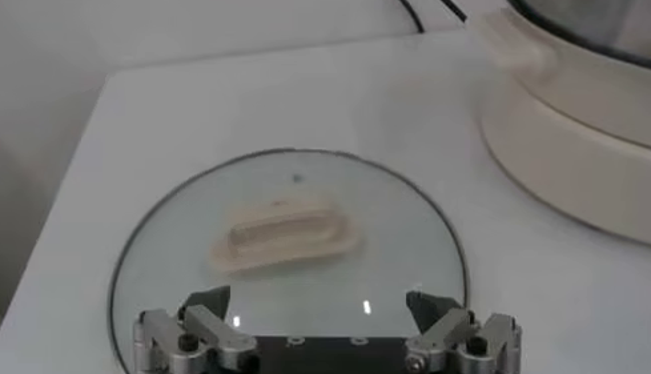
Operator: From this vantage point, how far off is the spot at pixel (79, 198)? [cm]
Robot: Around 41.1 centimeters.
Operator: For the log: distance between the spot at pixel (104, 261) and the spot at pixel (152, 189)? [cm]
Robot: 8.8 centimeters or so.
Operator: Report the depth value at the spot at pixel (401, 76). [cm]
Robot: The camera is 56.7 centimeters from the spot at pixel (401, 76).
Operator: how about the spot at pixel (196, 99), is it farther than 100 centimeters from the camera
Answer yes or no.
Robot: no
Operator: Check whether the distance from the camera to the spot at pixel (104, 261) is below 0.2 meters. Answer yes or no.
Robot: no
